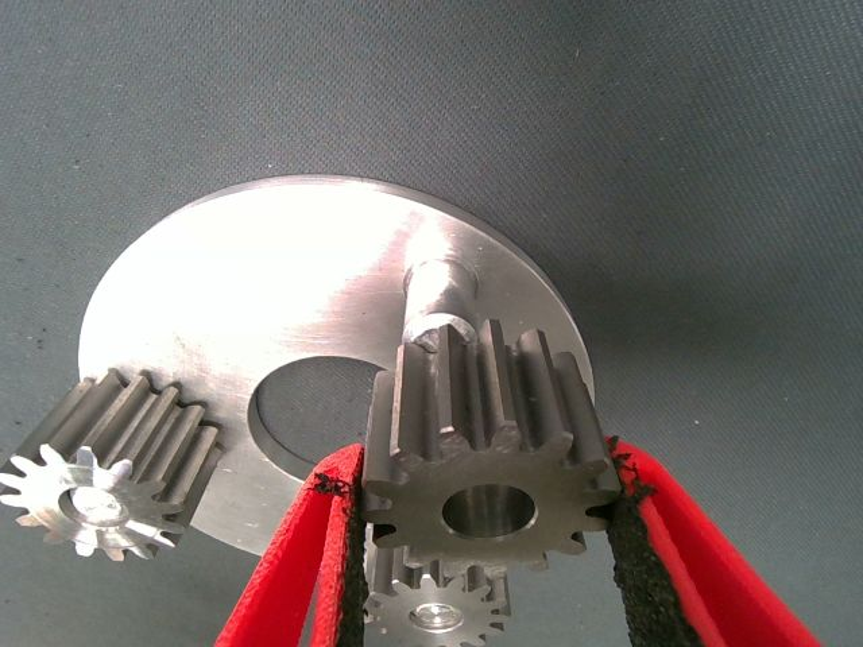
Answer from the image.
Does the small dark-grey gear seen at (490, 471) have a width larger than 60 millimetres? no
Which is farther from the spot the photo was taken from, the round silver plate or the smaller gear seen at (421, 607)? the smaller gear
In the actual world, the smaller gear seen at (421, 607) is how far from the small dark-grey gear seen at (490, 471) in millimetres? 88 millimetres
